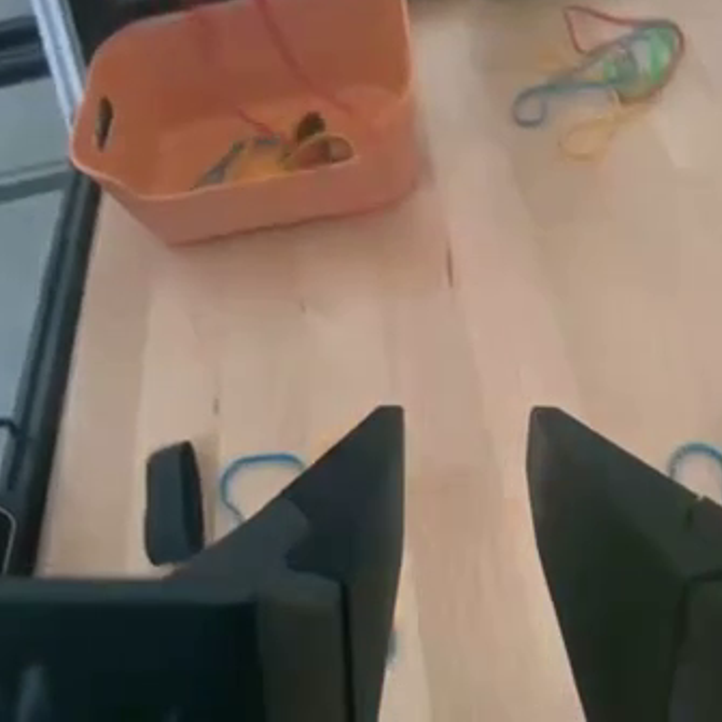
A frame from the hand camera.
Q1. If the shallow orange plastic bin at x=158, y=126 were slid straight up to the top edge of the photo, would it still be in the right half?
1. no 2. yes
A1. 1

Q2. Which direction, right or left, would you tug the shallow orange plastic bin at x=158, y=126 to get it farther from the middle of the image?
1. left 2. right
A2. 1

